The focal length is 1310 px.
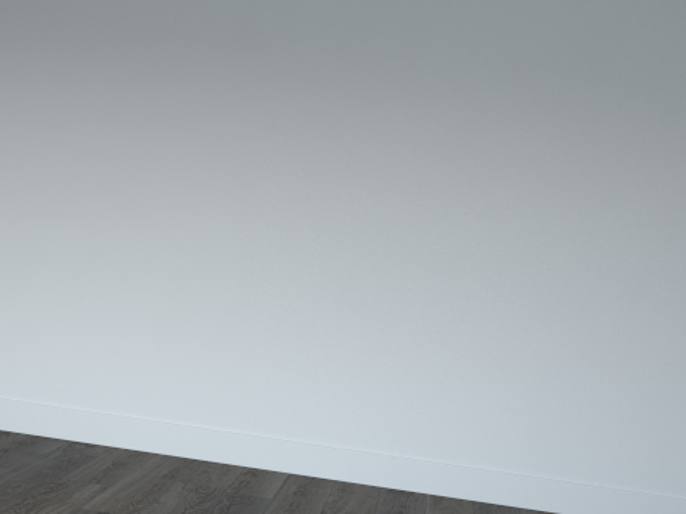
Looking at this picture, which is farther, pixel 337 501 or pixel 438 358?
pixel 438 358

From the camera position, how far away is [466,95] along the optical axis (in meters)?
7.94

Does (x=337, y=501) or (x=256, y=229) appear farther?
(x=256, y=229)

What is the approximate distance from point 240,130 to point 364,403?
1.83 m

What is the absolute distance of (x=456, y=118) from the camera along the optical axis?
7.94m

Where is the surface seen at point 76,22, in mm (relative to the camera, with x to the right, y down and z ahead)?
(-1668, -1464, 8116)

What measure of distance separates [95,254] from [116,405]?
933mm

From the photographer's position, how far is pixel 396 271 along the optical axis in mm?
7966

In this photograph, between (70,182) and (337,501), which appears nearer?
(337,501)

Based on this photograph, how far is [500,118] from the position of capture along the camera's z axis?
7.92 metres

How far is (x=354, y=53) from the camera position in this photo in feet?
26.2

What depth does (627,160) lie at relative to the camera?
787 centimetres

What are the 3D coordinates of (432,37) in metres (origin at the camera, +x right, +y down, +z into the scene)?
(0.55, -1.34, 7.96)

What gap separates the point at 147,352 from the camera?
26.5ft

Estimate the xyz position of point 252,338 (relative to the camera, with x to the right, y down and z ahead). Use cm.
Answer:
(-55, 50, 803)

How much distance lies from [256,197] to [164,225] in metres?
0.59

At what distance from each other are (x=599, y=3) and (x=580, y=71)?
1.41 ft

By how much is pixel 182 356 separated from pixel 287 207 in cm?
112

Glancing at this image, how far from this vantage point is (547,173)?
790 centimetres

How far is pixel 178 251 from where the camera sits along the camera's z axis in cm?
806

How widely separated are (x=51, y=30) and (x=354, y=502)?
3.45 m
